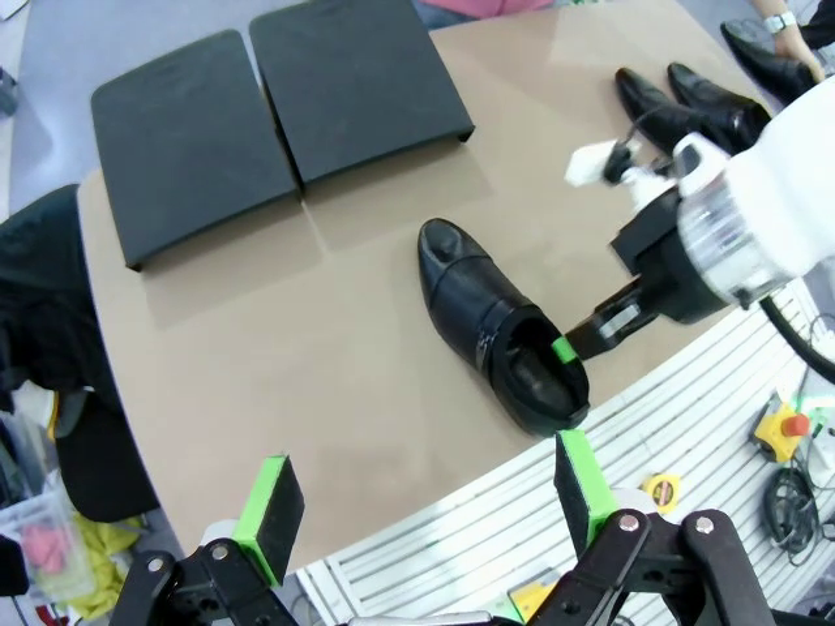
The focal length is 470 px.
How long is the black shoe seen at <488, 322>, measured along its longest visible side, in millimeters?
256 millimeters

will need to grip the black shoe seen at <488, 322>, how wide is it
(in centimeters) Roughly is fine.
9 centimeters

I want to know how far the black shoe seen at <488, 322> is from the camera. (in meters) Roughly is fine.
0.46 meters

